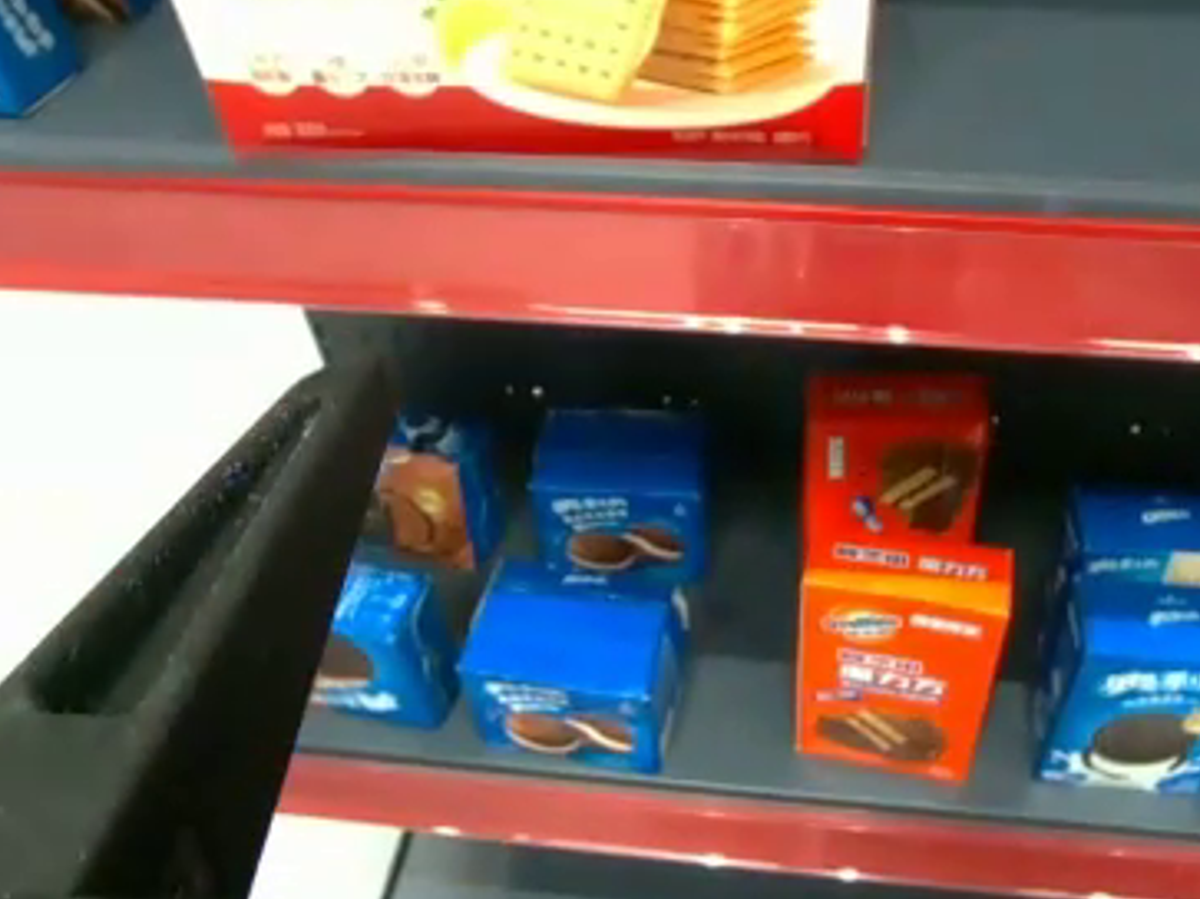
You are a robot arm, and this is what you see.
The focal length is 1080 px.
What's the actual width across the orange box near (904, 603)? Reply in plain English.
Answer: About 114 millimetres, judging by the image.
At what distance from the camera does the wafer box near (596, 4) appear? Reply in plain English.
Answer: I'd estimate 310 millimetres.
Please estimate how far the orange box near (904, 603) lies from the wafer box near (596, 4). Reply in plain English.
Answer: Looks like 395 millimetres.
